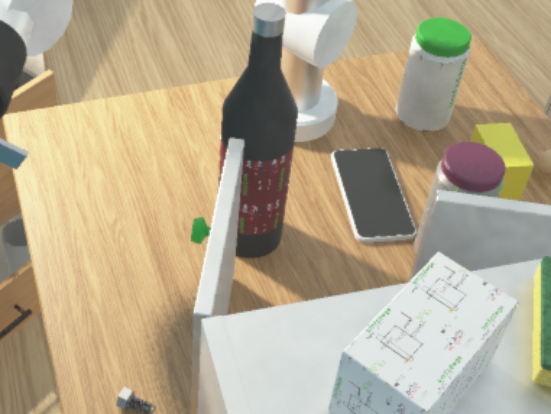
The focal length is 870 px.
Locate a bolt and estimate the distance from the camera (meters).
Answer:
(135, 403), 0.818 meters

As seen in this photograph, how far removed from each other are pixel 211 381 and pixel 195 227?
8.75 inches

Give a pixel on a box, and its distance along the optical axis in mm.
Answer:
(420, 358), 563 mm

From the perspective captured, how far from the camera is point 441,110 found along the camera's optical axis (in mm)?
1114

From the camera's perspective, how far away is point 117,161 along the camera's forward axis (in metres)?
1.06

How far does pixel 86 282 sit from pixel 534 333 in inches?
18.73

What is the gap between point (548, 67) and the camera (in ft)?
8.83

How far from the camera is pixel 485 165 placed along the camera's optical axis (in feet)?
2.92

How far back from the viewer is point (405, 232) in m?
1.01

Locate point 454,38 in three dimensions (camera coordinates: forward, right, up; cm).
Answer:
(105.9, 21.7, 20.5)

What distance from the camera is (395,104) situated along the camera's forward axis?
1.18 m

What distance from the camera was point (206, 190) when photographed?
1.04m

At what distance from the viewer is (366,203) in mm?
1034

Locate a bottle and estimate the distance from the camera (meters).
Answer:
(263,133), 0.836 meters

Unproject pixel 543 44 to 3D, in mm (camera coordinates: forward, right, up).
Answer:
(2775, 845, 516)
